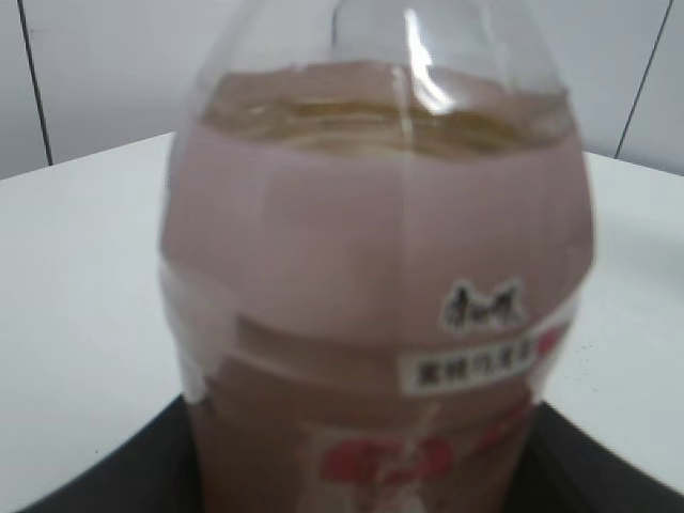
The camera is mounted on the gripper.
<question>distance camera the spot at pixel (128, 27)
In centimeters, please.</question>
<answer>The camera sees the spot at pixel (128, 27) at a depth of 53.8 cm.</answer>
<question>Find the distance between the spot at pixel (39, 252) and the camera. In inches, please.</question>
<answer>The spot at pixel (39, 252) appears at a camera distance of 11.7 in.</answer>
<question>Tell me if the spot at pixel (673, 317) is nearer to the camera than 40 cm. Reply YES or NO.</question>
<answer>YES</answer>
